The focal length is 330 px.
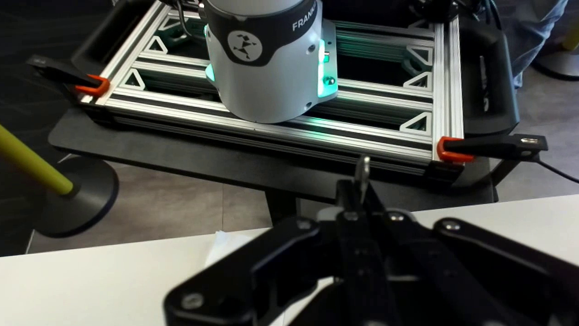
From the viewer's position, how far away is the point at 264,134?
0.427 m

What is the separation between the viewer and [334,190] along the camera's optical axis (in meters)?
0.417

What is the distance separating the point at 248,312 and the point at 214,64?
0.365 meters

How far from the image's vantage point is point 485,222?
0.338 m

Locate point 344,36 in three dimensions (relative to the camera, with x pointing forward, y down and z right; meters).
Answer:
(0.523, -0.197, 0.085)

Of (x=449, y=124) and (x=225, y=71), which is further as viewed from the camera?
(x=449, y=124)

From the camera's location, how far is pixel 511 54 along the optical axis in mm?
1258

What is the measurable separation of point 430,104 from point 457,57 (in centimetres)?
10.3

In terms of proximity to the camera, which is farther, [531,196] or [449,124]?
[531,196]

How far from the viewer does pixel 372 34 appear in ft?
1.702

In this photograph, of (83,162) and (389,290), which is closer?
(389,290)

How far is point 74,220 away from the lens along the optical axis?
4.317 feet

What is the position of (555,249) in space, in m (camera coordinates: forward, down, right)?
(0.320, 0.083, 0.255)

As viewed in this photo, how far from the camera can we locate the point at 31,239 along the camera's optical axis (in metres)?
1.319

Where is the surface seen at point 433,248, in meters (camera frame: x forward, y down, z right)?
(0.099, 0.026, 0.043)

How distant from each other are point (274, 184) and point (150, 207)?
1102 mm

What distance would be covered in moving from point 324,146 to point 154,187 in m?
1.180

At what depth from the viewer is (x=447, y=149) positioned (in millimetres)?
386

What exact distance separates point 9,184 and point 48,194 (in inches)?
9.47

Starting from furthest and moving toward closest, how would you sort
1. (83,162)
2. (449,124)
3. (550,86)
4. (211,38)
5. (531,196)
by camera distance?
1. (550,86)
2. (83,162)
3. (531,196)
4. (449,124)
5. (211,38)

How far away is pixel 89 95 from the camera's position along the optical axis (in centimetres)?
46.6

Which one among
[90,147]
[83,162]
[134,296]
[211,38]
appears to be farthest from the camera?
[83,162]

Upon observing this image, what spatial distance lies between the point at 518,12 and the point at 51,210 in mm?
1897
